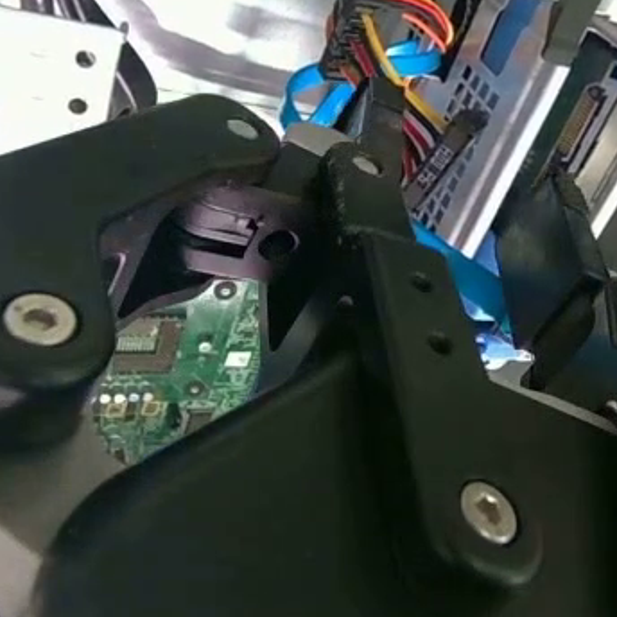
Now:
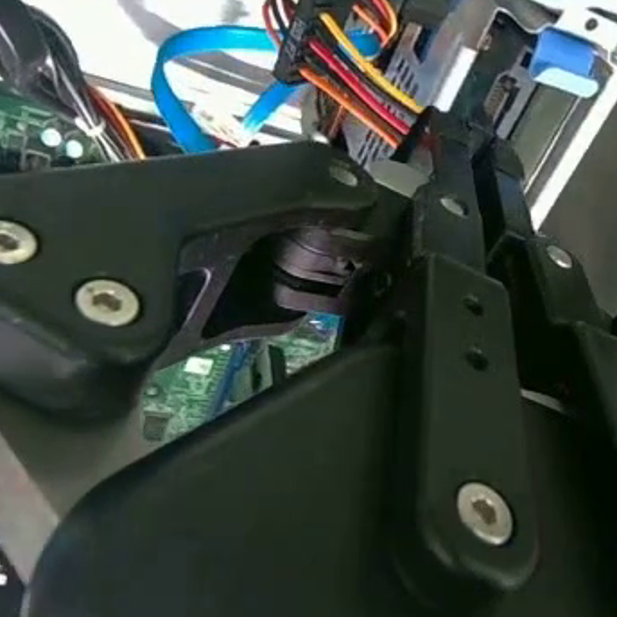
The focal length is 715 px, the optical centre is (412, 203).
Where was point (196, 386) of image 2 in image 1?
[236, 378]
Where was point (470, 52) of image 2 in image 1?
[563, 69]
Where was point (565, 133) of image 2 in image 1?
out of view
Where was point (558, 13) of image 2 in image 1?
out of view
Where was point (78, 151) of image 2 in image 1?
hidden
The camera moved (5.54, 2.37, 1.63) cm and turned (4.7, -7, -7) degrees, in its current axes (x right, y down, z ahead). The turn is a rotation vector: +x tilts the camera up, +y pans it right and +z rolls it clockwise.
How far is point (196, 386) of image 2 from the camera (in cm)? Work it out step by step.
Same point in image 1: (236, 378)
Lens distortion: small
Corrected for the turn = (236, 378) rotated by (-4.7, 7, 7) degrees = (300, 419)
Shift in x = 300 - 196 = 104 px
Pixels from centre = 300 - 412 = -112 px
Depth = (focal length * move right - pixels from centre * move ahead) / shift = (715 * 5.54 - (-112) * 1.63) / 104 = (3961.1 - (-182.56)) / 104 = 4143.66 / 104 = 39.8 cm
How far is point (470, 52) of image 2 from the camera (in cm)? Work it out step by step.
Same point in image 1: (563, 69)
Lens distortion: small
Corrected for the turn = (563, 69) rotated by (-4.7, 7, 7) degrees = (667, 150)
Shift in x = 667 - 470 = 197 px
Pixels from centre = 667 - 412 = 255 px
Depth = (focal length * move right - pixels from centre * move ahead) / shift = (715 * 5.54 - 255 * 1.63) / 197 = (3961.1 - 415.65) / 197 = 3545.45 / 197 = 18.0 cm
